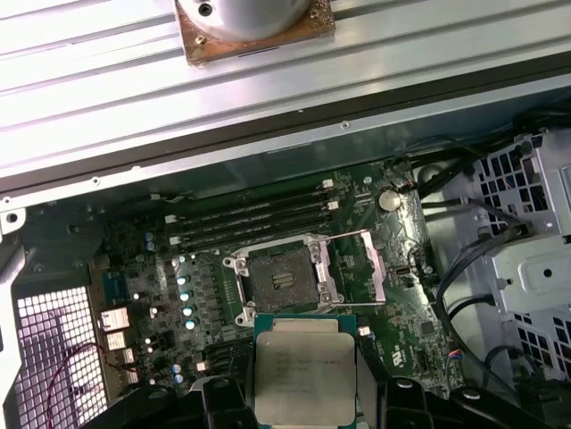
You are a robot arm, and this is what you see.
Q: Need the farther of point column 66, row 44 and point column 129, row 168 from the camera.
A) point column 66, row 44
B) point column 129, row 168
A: A
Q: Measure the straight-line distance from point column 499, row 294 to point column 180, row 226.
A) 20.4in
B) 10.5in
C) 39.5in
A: B
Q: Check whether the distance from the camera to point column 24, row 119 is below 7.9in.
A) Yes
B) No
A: B
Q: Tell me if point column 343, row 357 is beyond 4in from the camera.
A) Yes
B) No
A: A
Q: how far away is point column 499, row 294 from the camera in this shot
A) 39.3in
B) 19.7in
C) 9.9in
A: C
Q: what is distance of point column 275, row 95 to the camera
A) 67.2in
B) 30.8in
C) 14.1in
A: C
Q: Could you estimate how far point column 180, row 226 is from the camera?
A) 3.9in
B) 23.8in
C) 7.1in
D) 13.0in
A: D
